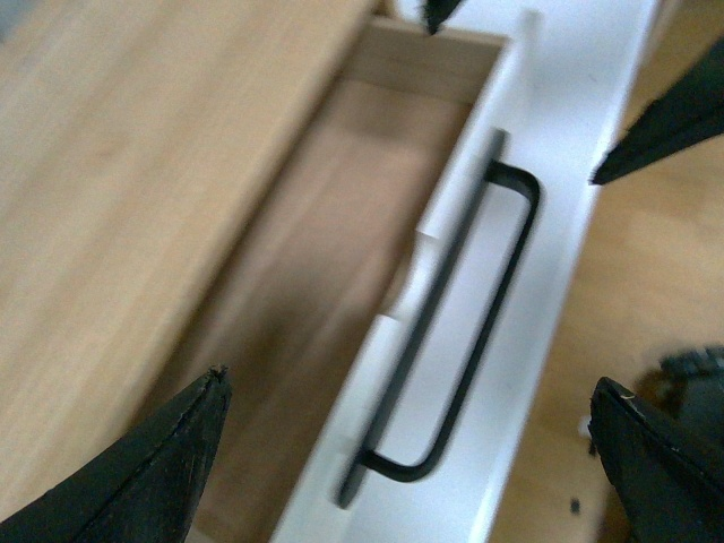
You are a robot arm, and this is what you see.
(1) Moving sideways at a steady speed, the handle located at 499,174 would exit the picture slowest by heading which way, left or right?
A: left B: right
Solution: A: left
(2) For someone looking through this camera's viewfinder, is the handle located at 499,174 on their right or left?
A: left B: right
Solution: B: right
